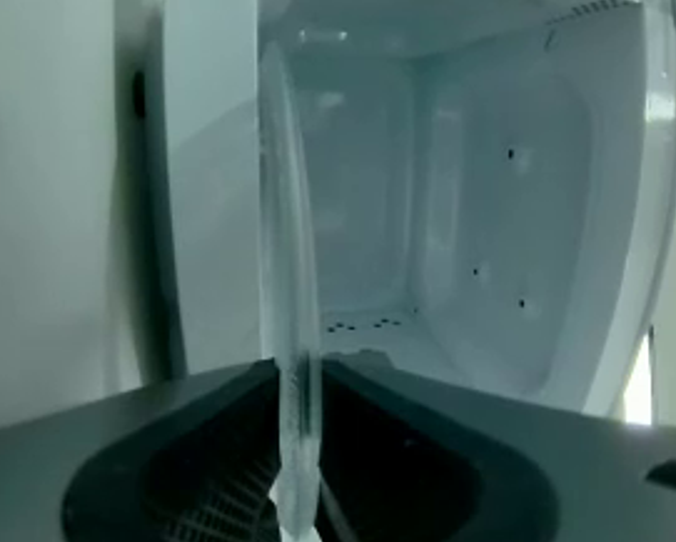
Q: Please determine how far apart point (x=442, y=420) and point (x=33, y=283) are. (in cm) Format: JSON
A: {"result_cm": 9.5}
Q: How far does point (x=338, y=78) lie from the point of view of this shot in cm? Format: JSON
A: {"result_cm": 33.5}
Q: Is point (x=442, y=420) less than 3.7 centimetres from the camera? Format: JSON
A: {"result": false}
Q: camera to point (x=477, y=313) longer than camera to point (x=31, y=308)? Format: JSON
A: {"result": true}
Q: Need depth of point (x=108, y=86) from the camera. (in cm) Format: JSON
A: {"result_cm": 9.9}
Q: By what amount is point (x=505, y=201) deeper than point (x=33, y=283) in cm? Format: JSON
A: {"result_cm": 21.3}
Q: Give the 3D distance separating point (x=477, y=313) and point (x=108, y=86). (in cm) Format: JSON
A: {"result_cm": 32.8}
